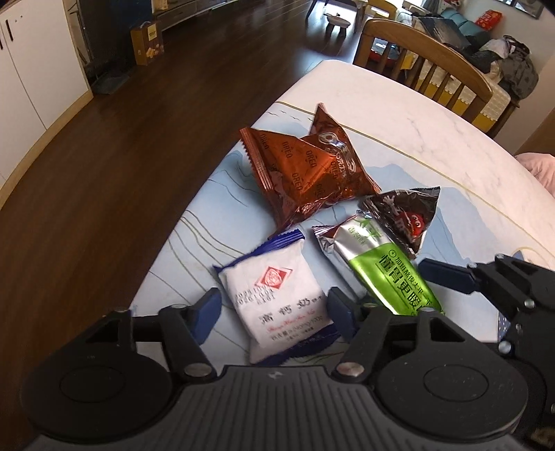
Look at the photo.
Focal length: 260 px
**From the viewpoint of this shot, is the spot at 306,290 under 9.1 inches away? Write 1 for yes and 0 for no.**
1

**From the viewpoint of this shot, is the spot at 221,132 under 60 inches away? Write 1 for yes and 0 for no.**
1

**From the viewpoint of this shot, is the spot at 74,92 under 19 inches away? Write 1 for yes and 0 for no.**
0

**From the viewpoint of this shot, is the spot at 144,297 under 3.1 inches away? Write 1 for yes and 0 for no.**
0

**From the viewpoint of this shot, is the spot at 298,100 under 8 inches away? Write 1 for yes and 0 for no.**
0

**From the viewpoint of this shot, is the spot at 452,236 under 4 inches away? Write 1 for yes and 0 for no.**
0

